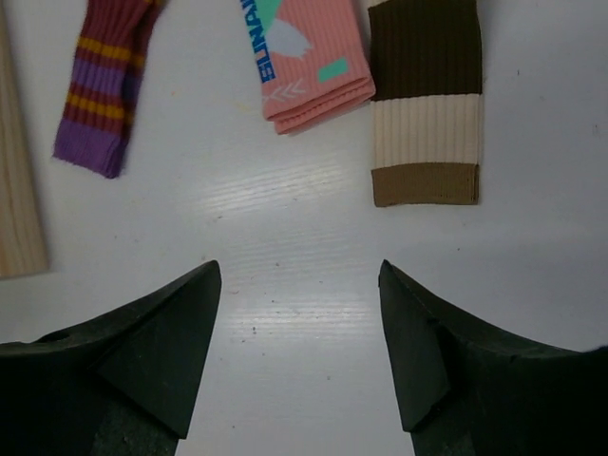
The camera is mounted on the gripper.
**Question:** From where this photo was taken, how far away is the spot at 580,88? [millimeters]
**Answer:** 231

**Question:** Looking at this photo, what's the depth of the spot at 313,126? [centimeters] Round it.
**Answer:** 29

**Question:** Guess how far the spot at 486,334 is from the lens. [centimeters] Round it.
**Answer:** 8

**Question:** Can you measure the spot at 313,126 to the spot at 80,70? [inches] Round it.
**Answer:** 9

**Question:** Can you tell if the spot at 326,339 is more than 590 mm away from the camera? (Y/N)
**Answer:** N.

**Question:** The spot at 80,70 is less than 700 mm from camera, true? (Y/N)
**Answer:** Y.

